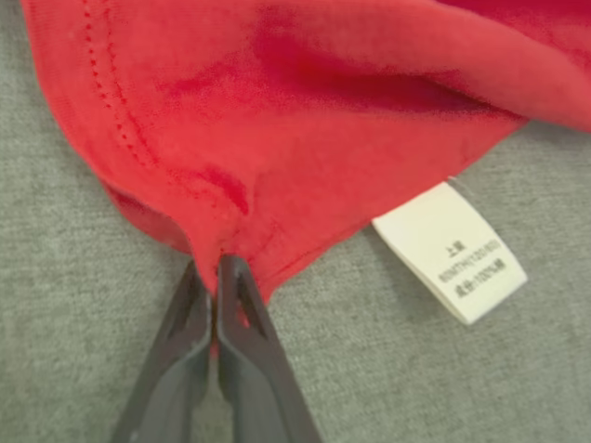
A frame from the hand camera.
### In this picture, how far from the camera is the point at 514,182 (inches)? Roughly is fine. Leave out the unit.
6

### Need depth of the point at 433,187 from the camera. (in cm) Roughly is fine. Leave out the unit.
13

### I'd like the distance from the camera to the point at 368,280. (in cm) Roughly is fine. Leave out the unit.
11

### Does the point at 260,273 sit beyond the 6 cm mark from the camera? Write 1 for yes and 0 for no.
1

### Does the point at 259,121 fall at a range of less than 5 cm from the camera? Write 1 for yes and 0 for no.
0

